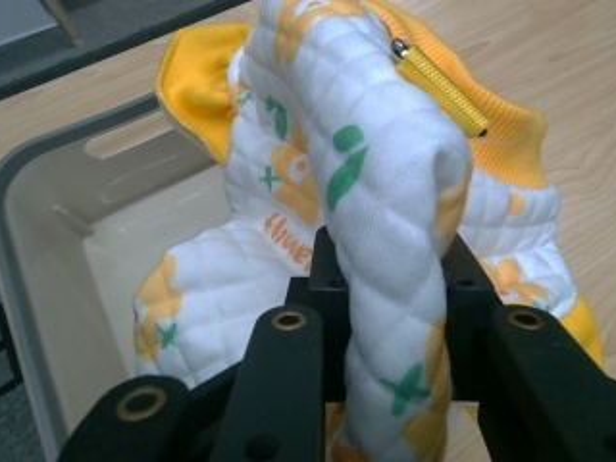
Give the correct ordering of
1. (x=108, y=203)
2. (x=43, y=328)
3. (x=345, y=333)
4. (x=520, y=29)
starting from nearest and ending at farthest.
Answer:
(x=345, y=333)
(x=43, y=328)
(x=108, y=203)
(x=520, y=29)

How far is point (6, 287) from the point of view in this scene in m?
0.24

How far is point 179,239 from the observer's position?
34.1 cm

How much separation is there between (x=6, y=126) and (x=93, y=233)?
6.47 inches

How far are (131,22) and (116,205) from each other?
123.2 cm

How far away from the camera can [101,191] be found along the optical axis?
33.3 centimetres

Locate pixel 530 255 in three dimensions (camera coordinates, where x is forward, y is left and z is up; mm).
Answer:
(117, -65, -7)

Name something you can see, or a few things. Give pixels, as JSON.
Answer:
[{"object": "quilted white-and-orange garment", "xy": [385, 193]}]

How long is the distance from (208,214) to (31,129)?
0.20m

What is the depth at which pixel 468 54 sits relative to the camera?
41.2 centimetres

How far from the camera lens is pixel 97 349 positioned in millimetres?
278

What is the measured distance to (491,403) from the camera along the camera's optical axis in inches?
2.82

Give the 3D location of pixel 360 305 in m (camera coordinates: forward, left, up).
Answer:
(0.071, -0.009, -0.013)

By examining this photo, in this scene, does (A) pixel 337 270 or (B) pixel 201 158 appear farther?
(B) pixel 201 158

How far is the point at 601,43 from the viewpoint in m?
0.41

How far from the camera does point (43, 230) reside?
0.30m

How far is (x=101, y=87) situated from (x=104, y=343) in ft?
0.86

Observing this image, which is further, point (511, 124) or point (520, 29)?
point (520, 29)
